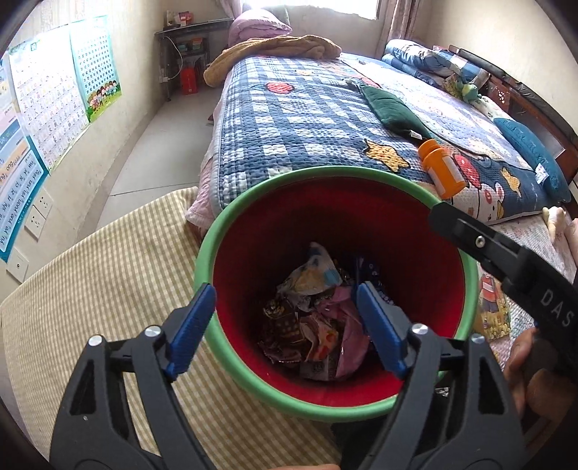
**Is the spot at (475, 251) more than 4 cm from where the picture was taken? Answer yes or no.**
yes

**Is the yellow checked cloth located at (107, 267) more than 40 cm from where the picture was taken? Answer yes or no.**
no

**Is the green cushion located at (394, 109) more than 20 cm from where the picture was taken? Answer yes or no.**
yes

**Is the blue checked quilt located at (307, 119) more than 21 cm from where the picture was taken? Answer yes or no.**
yes

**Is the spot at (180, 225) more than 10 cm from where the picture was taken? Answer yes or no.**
yes

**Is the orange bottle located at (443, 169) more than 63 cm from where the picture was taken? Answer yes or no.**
no

